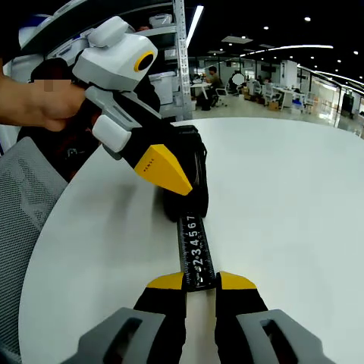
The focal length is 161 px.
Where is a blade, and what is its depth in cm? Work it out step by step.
Pixel: (193, 244)
Edge pixels: (180, 254), (208, 249)
Size in pixels = √((208 - 180)² + (254 - 249)²) = 28 px
True size ≈ 2.3 cm
Depth = focal length · true size / size in pixels = 161 · 2.3 / 28 = 13.2 cm
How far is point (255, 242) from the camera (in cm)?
15.2
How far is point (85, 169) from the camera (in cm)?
30.0
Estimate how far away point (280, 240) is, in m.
0.15
